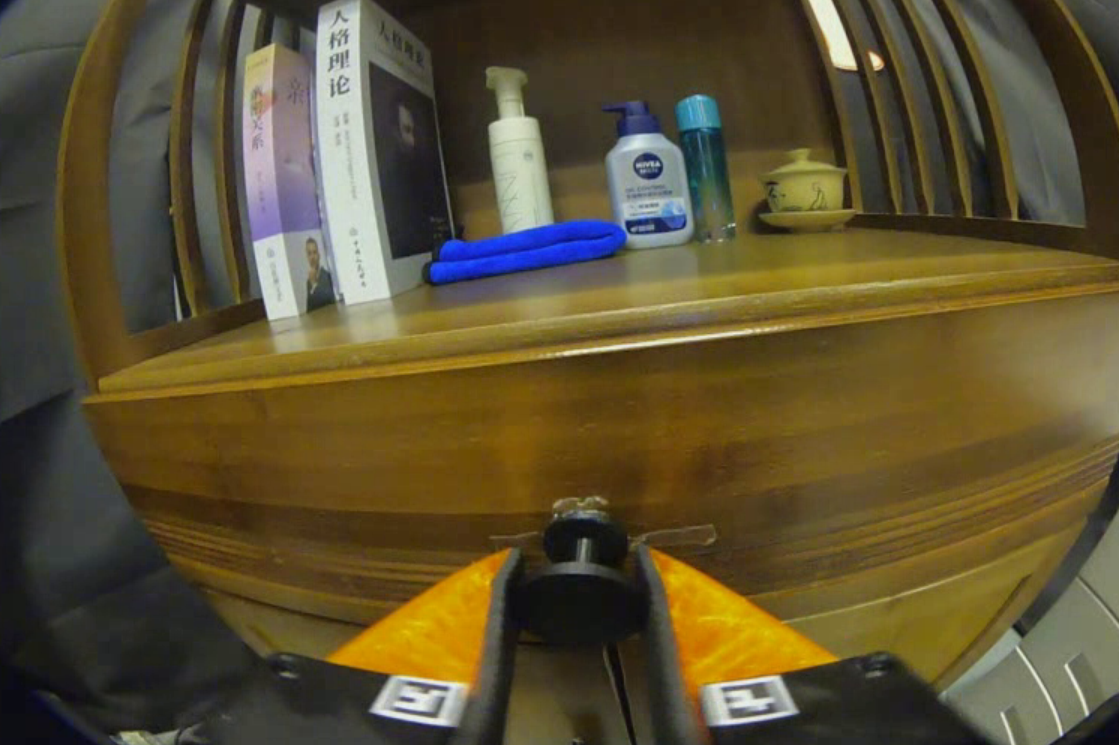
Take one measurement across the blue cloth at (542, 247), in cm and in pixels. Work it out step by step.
Real size ≈ 13.3 cm
Edges: (426, 267), (624, 233)
Size in pixels = √((624 - 426)² + (267 - 233)²) = 201 px
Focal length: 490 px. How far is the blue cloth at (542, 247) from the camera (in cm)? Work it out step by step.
Distance from the camera = focal length · real size / size in pixels = 490 · 13.3 / 201 = 32.4 cm
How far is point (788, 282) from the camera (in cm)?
14.9
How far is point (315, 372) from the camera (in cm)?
14.7
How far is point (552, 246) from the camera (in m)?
0.310
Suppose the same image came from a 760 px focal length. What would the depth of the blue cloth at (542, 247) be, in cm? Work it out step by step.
Distance from the camera = focal length · real size / size in pixels = 760 · 13.3 / 201 = 50.3 cm
